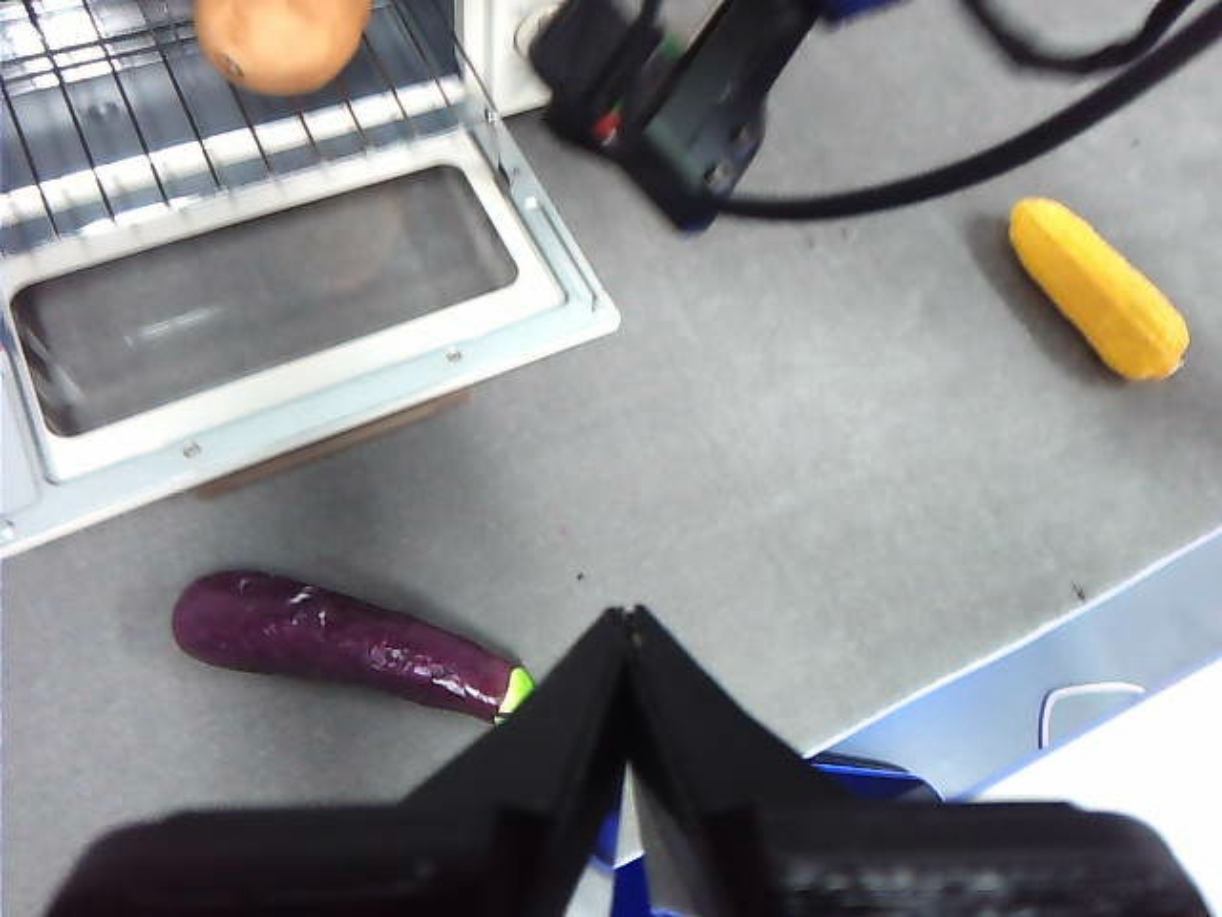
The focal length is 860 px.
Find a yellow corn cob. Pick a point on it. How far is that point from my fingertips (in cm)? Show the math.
Where the fingertips would meet: pixel (632, 668), depth: about 12.3 cm
Yellow corn cob: pixel (1098, 291), depth: about 50.8 cm
Forward = object depth - fingertip depth = 50.8 - 12.3 = 38.5 cm
Right of the fingertips: about 27.5 cm
Down from the fingertips: about -12.8 cm
Distance = sqrt(forward^2 + right^2 + down^2) = sqrt(38.5^2 + 27.5^2 + (-12.8)^2) = 49.0 cm
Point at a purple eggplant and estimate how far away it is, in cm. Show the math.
Pixel: (346, 640)
Edge pixels: (346, 684), (363, 599)
Span in pixels = sqrt((363 - 346)^2 + (684 - 599)^2) = 87 px
Physical span: about 3.6 cm
Distance = focal length * physical span / span in pixels = 860 * 3.6 / 87 = 35.6 cm
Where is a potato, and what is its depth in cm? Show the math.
Pixel: (283, 39)
Edge pixels: (201, 48), (358, 48)
Span in pixels = 358 - 201 = 157 px
Physical span: about 6.9 cm
Distance = focal length * physical span / span in pixels = 860 * 6.9 / 157 = 37.8 cm
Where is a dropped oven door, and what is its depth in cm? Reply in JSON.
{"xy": [289, 287], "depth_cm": 47.0}
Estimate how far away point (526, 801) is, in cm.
7.9
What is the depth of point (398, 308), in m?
0.474
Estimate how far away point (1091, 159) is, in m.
0.594
